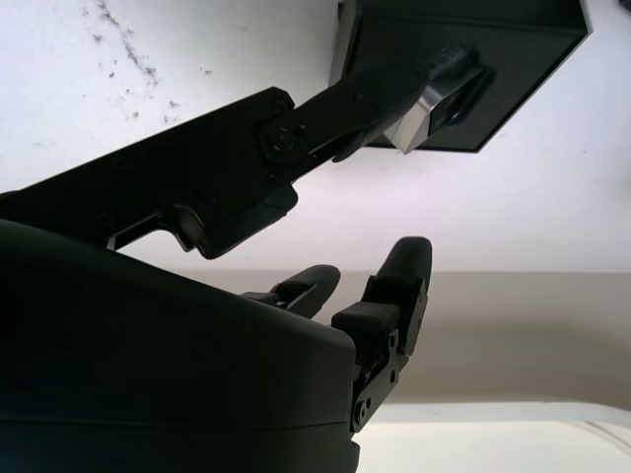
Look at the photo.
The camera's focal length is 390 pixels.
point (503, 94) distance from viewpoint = 18 centimeters.
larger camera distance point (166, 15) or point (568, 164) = Point (568, 164).
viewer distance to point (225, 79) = 23 centimeters.
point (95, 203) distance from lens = 7 centimeters.
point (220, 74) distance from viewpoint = 23 centimeters.
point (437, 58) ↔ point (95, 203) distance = 14 centimeters.
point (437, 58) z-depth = 16 centimeters.
